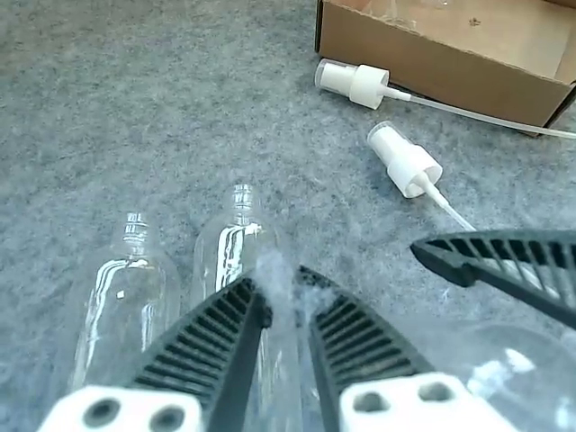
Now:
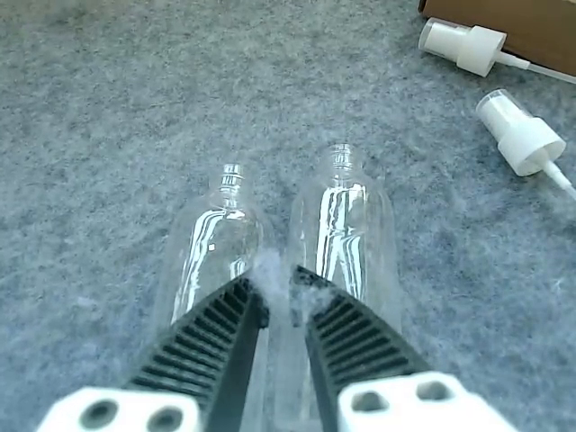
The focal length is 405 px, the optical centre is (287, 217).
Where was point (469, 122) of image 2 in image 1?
[363, 152]
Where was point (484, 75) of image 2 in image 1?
[375, 107]
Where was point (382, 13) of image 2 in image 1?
[283, 55]
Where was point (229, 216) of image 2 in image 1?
[131, 265]
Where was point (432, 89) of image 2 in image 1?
[330, 123]
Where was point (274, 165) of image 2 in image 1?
[185, 206]
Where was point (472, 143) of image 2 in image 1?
[366, 171]
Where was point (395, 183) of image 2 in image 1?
[298, 214]
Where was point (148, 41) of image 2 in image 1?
[56, 94]
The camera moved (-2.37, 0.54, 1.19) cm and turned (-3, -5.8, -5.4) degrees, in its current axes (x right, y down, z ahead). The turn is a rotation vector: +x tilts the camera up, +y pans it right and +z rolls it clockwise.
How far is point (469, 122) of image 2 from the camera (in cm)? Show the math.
Match in image 1: (363, 152)
Lens distortion: small
Without the rotation = (363, 152) rotated by (3, 5.8, 5.4) degrees = (414, 138)
Parallax in x = 414 − 469 = -55 px
Pixels from centre = 414 − 287 = 127 px
Depth = (focal length × move right − pixels from centre × move ahead) / parallax = (405 × (-2.37) − 127 × 1.19) / (-55) = (-959.85 − 151.13) / (-55) = -1110.98 / (-55) = 20.2 cm
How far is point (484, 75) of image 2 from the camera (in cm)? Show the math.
Match in image 1: (375, 107)
Lens distortion: small
Without the rotation = (375, 107) rotated by (3, 5.8, 5.4) degrees = (432, 91)
Parallax in x = 432 − 484 = -52 px
Pixels from centre = 432 − 287 = 145 px
Depth = (focal length × move right − pixels from centre × move ahead) / parallax = (405 × (-2.37) − 145 × 1.19) / (-52) = (-959.85 − 172.55) / (-52) = -1132.4 / (-52) = 21.8 cm
